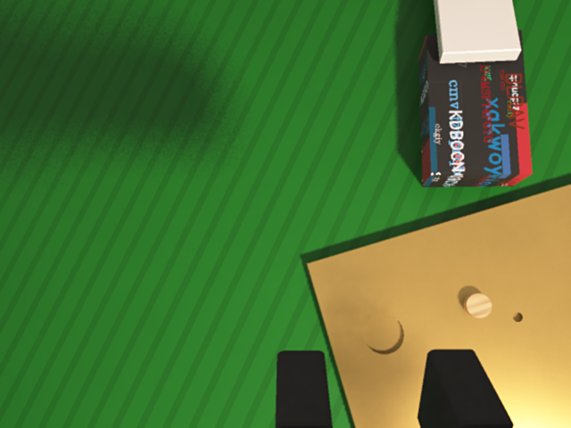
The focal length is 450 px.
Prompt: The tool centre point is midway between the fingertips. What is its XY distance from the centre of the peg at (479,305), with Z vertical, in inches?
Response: 2.8

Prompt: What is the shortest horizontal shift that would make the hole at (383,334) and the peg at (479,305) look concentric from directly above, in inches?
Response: 2.3

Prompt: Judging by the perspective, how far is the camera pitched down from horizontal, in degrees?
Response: 77

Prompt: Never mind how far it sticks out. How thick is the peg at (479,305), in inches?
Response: 0.5

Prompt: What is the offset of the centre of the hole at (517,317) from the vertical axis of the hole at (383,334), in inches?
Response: 3.1

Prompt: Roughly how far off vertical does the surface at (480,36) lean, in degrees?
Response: 78

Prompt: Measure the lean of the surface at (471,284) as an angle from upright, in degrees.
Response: 90

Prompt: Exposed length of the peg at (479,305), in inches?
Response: 0.3

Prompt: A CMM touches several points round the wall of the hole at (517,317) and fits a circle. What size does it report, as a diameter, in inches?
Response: 0.2

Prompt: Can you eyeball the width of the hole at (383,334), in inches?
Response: 0.9

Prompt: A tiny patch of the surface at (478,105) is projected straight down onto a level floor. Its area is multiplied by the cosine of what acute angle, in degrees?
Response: 0

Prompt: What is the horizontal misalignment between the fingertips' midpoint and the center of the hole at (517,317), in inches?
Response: 3.7

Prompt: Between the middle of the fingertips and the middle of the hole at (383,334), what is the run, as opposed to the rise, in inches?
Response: 0.6

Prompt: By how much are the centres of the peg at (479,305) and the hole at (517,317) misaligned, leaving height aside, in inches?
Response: 0.9

